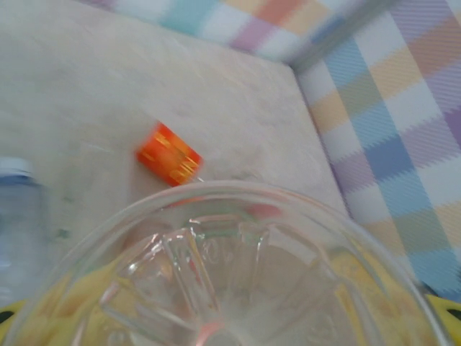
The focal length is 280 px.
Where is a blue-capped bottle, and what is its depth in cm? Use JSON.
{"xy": [18, 209], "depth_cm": 27.5}
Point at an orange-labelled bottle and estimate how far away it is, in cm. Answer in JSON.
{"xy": [169, 155], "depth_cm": 35.5}
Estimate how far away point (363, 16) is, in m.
0.653
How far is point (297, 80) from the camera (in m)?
0.800
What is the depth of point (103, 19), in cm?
44.0
